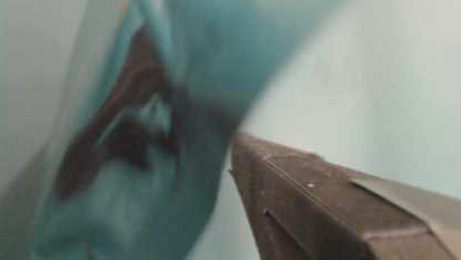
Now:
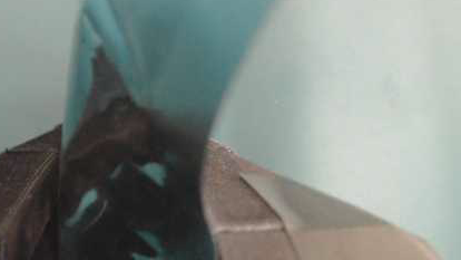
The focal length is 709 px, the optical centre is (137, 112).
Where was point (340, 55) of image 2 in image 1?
[290, 96]
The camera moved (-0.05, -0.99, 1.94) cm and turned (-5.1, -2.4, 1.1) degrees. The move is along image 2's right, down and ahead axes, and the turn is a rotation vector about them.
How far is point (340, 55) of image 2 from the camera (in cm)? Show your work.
In image 1: (290, 96)
Lens distortion: small
Without the rotation = (290, 96) rotated by (5.1, 2.4, -1.1) degrees = (322, 29)
Disparity in y = 29 − 55 = -26 px
Pixels from centre = 29 − 112 = -83 px
Depth = (focal length × move down − pixels from centre × move ahead) ÷ disparity = (709 × (-0.99) − (-83) × 1.94) ÷ (-26) = (-701.91 − (-161.02)) ÷ (-26) = -540.89 ÷ (-26) = 20.8 cm
